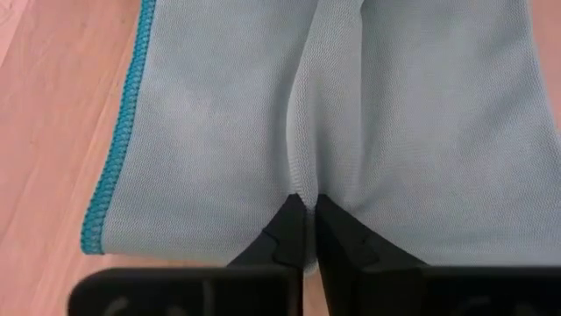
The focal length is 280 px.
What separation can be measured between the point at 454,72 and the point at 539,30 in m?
0.040

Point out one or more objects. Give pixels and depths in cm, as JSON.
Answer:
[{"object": "blue towel", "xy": [227, 132], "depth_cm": 11.4}]

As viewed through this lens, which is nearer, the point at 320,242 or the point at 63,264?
the point at 320,242

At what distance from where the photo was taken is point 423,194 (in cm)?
10.8

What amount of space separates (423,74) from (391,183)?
4.7 cm

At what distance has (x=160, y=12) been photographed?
0.120 meters

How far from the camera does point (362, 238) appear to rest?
70mm

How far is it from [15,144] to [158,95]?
0.195 ft

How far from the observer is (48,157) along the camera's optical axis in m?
0.112

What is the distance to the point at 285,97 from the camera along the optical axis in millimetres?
115

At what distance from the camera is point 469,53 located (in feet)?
0.378

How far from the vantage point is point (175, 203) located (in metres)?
0.112

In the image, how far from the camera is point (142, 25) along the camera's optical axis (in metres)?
0.118

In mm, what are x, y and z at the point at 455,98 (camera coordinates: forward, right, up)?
(113, 69, 25)

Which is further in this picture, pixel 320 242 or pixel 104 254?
pixel 104 254

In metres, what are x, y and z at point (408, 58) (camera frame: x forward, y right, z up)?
(0.115, 0.051, 0.042)

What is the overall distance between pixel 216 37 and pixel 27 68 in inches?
3.07
